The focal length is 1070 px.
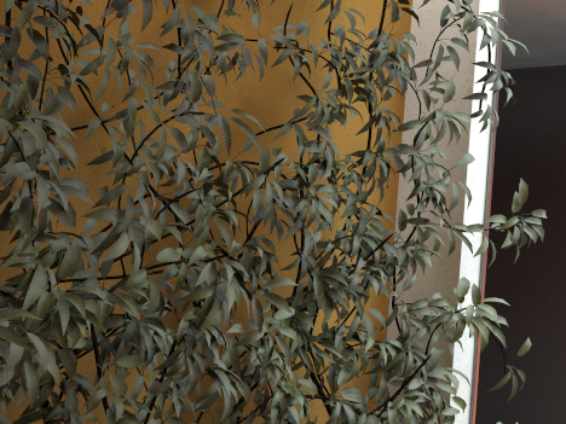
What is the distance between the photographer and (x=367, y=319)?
113 inches

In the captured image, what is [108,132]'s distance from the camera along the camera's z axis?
2.42 m

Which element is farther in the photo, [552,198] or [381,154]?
[552,198]

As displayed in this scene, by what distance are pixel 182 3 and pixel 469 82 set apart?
100cm

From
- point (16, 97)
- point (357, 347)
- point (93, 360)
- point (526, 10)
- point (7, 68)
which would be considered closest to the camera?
point (16, 97)

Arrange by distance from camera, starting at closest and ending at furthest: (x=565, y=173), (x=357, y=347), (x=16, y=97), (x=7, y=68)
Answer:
1. (x=16, y=97)
2. (x=7, y=68)
3. (x=357, y=347)
4. (x=565, y=173)

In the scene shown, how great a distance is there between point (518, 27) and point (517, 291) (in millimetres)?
1706

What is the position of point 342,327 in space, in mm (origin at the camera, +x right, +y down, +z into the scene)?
(157, 305, 2799)

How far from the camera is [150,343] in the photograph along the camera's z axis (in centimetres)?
216

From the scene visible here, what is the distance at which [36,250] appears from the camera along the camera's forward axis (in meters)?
1.83

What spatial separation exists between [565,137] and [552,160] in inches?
6.3

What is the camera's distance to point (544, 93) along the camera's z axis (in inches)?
262

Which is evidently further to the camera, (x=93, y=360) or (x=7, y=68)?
(x=93, y=360)

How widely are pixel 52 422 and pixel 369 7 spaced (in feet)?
5.57

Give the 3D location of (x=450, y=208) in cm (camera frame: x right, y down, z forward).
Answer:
(47, -1, 299)

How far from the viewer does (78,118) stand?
8.05ft

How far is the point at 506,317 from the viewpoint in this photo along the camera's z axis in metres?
6.65

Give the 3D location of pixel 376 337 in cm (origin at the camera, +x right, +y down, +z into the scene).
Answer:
(29, 39, 331)

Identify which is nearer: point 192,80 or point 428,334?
point 192,80

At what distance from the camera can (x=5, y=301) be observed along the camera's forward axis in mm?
1885

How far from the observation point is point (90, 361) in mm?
2480

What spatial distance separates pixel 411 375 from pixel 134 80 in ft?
3.45

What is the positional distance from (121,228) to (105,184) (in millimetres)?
529
